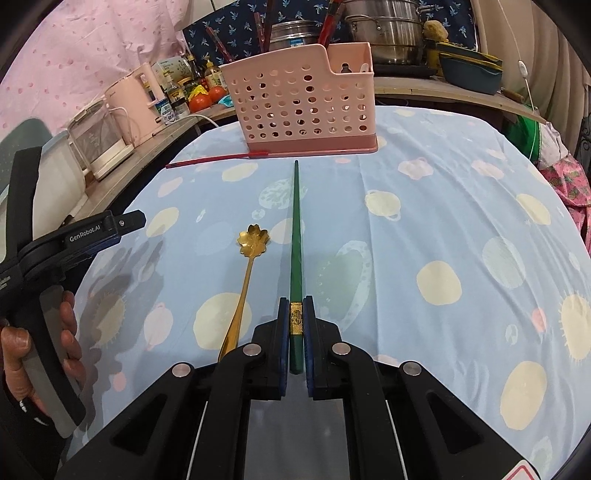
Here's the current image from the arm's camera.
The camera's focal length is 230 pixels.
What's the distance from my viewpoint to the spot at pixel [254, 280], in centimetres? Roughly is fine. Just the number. 17
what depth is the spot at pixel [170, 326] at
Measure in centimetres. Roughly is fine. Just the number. 15
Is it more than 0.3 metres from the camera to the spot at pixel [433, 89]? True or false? true
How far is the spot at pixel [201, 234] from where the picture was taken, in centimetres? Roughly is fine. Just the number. 22
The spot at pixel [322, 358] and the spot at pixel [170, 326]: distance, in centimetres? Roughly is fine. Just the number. 14
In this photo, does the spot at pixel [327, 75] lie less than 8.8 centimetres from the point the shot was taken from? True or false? false
